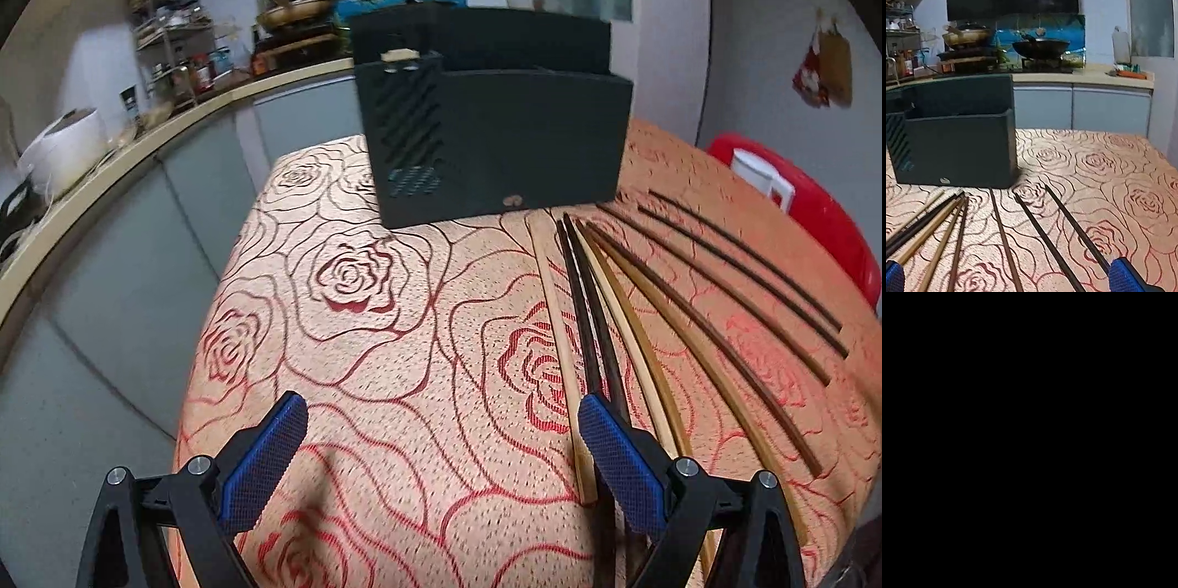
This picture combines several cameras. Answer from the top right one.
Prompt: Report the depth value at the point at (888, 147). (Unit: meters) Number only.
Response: 0.370

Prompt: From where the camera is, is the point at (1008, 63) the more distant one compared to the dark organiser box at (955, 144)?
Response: yes

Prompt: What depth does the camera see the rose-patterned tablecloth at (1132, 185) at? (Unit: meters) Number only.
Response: 0.378

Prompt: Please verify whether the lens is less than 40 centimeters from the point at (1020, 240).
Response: yes

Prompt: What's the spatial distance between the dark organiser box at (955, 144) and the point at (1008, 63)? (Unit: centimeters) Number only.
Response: 144.5

